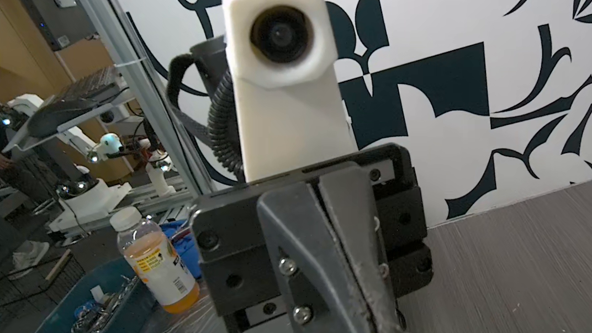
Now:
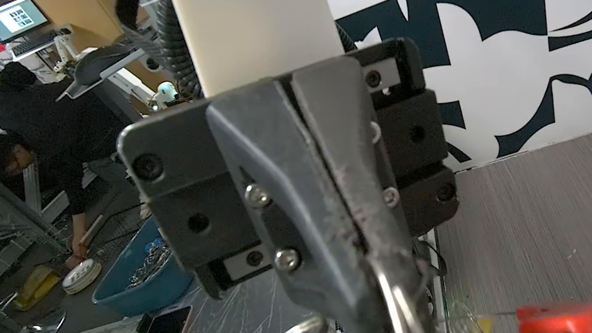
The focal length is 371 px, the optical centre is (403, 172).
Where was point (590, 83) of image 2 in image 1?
[524, 156]
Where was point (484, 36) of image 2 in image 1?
[437, 114]
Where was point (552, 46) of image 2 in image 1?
[493, 125]
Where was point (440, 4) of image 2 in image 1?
[401, 85]
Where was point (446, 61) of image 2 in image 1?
[404, 132]
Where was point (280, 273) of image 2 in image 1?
moved
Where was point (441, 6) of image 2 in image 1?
[401, 87]
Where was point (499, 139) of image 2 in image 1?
[449, 202]
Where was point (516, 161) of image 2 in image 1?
[465, 223]
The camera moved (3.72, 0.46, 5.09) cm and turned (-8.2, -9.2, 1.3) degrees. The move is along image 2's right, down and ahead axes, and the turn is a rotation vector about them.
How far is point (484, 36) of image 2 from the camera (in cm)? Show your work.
Match in image 1: (437, 114)
Lens distortion: small, but non-square pixels can throw off triangulation
Depth ~ 61.4 cm
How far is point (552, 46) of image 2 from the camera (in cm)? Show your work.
Match in image 1: (493, 125)
Lens distortion: small, but non-square pixels can throw off triangulation
Depth ~ 62.8 cm
